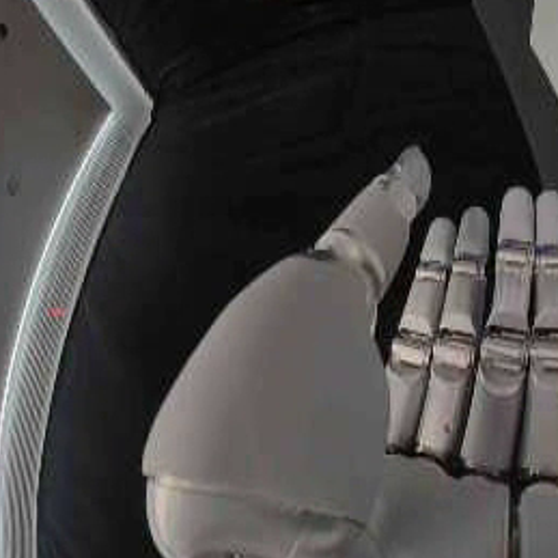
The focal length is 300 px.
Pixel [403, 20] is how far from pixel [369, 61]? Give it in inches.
11.1in
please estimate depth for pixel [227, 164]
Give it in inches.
46.4in
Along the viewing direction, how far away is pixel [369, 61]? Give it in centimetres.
100.6cm
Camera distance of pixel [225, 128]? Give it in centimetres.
129.1cm
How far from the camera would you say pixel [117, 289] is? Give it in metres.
1.294m
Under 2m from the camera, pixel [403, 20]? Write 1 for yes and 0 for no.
1
